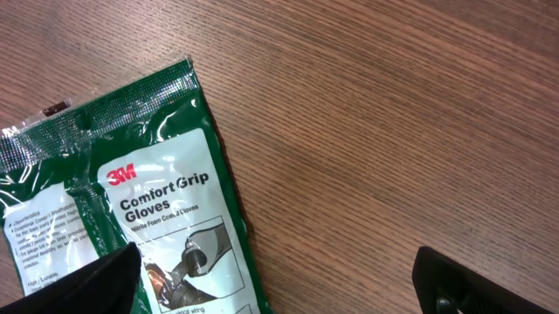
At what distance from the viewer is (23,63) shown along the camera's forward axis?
167mm

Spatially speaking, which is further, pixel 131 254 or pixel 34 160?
pixel 34 160

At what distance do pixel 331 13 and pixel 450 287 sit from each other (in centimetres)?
13.6

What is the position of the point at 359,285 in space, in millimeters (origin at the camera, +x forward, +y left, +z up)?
(152, -45, -70)

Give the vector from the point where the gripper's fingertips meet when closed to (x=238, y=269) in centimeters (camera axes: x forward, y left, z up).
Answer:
(5.0, 2.0, -2.3)

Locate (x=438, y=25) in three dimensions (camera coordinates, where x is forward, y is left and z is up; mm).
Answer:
(146, -84, 68)

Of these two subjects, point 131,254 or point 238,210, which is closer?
point 131,254

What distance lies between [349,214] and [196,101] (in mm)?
103

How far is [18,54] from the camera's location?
16.8 cm

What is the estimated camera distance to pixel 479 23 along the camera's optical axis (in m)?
0.14

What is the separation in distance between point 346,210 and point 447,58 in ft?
0.31

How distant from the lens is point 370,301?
0.15 meters

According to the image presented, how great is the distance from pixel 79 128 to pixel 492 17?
0.23 metres

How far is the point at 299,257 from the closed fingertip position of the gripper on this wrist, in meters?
0.07

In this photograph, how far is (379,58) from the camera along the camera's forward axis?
14.9 cm

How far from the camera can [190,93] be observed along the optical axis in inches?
6.09

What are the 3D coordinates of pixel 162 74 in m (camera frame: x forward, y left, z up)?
(0.157, 0.064, 0.046)

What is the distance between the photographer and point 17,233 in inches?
6.26

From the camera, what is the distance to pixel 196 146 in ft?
0.49

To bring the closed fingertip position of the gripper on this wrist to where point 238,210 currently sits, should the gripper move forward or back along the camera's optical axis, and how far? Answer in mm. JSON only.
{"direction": "forward", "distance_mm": 56}

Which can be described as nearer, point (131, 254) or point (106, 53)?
point (131, 254)

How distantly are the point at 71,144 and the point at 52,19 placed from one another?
7.7 cm

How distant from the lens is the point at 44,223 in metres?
0.16

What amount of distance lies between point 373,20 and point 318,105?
0.05 metres

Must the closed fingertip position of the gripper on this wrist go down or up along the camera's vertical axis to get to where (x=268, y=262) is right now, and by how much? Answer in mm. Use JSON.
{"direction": "down", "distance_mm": 24}
